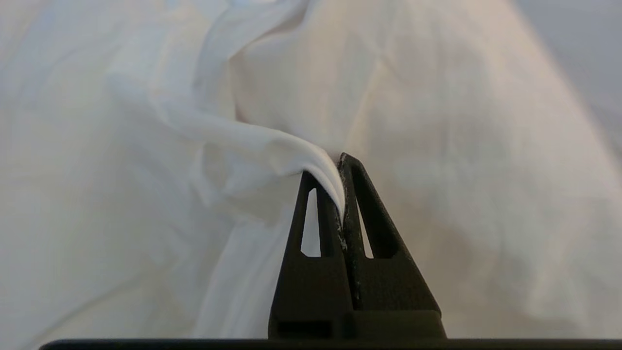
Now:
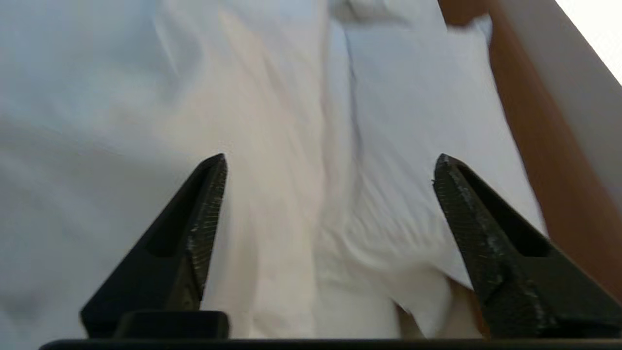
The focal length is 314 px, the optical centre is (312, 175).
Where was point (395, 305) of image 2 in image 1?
out of view
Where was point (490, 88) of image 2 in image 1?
out of view
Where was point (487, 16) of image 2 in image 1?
out of view
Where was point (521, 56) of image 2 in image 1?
out of view
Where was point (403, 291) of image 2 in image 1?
out of view
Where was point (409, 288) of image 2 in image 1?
out of view
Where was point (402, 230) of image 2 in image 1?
out of view
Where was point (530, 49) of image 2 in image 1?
out of view
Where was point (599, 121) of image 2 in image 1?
out of view
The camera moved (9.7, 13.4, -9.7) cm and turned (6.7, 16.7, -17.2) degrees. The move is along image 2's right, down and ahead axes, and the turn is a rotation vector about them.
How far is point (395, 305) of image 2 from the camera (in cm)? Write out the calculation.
In image 1: out of view, so can't triangulate
Estimated depth ≈ 69.3 cm
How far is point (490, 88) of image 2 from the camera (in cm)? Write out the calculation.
In image 1: out of view, so can't triangulate
Estimated depth ≈ 71.7 cm
